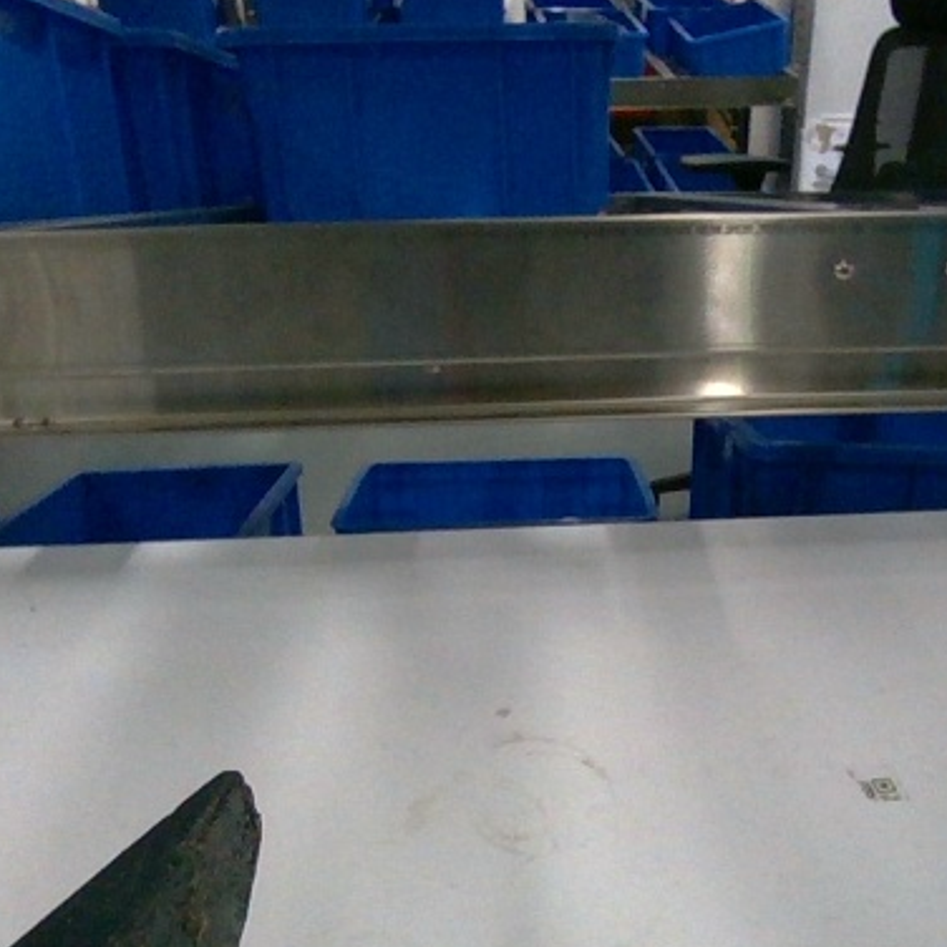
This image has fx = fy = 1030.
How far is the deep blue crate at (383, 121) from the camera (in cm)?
91.5
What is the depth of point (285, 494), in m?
1.452
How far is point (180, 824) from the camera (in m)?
0.088
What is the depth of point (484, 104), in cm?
91.5
